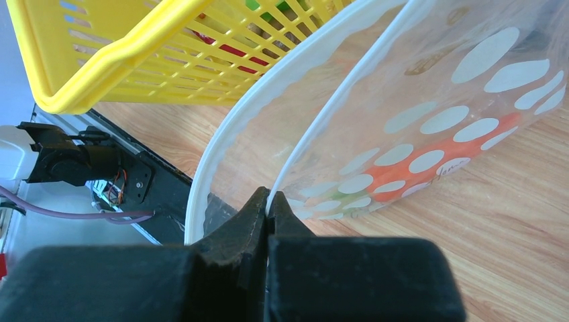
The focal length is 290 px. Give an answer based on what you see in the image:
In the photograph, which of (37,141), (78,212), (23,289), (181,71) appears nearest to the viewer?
(23,289)

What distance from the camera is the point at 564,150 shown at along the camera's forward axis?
269mm

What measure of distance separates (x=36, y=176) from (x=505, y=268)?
59.2 centimetres

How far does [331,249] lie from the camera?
1.31 inches

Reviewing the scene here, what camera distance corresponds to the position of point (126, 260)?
0.107ft

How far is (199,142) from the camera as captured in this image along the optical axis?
0.455 metres

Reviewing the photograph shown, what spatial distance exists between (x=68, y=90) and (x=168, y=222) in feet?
1.072

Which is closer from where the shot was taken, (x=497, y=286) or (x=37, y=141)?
(x=497, y=286)

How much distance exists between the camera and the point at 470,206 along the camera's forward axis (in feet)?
0.989

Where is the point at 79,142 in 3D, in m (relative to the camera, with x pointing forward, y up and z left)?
(0.555, 0.033, 0.393)

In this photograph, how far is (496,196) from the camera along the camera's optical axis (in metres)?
0.292

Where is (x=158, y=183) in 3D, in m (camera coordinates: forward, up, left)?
(0.488, -0.041, 0.210)

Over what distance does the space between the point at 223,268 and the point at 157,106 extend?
50.3 cm

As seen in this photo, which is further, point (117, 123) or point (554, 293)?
point (117, 123)

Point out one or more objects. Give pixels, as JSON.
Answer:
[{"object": "polka-dot bag", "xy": [436, 121]}]

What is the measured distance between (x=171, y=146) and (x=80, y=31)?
9.49 inches

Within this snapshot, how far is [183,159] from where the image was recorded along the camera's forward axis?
0.469m

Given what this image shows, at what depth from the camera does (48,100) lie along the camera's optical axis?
0.671 feet
